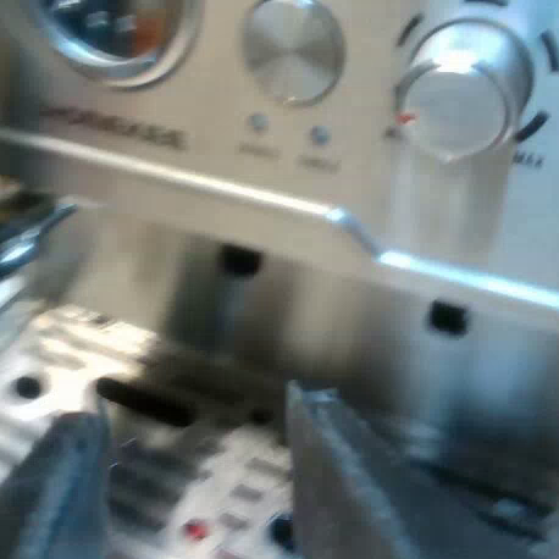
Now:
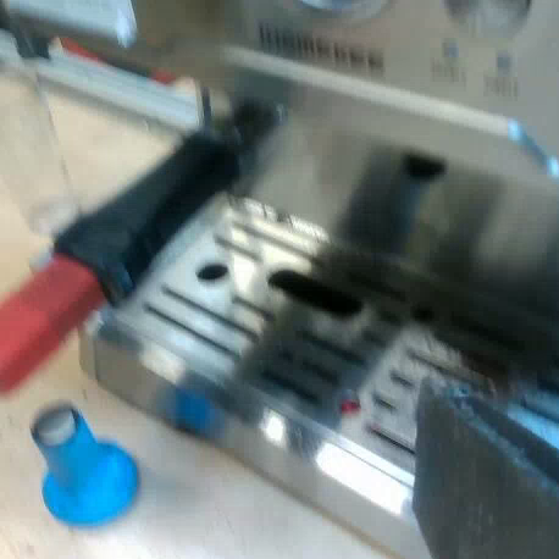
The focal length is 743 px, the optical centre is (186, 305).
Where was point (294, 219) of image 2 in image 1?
[114, 322]
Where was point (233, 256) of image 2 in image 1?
[49, 370]
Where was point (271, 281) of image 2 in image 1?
[94, 393]
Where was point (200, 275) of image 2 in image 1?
[11, 394]
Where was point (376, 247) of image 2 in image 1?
[204, 346]
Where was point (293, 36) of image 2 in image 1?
[74, 113]
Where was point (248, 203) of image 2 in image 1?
[63, 307]
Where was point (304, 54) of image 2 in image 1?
[90, 134]
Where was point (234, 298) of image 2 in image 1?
[53, 417]
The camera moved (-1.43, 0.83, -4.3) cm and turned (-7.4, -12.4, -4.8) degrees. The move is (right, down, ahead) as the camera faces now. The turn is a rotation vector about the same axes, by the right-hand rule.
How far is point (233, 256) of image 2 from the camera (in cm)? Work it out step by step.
Same point in image 1: (49, 370)
Lens distortion: small
Without the rotation = (49, 370) rotated by (7.4, 12.4, 4.8) degrees = (211, 269)
Shift in x = 211 − 233 = -22 px
Pixels from centre = 211 − 186 = 25 px
Depth = (focal length × move right − pixels from centre × move ahead) / shift = (743 × (-1.43) − 25 × (-4.3)) / (-22) = (-1062.49 − (-107.5)) / (-22) = -954.99 / (-22) = 43.4 cm
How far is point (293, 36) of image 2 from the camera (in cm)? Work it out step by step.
Same point in image 1: (74, 113)
Lens distortion: small
Without the rotation = (74, 113) rotated by (7.4, 12.4, 4.8) degrees = (256, 6)
Shift in x = 256 − 293 = -37 px
Pixels from centre = 256 − 186 = 70 px
Depth = (focal length × move right − pixels from centre × move ahead) / shift = (743 × (-1.43) − 70 × (-4.3)) / (-37) = (-1062.49 − (-301)) / (-37) = -761.49 / (-37) = 20.6 cm
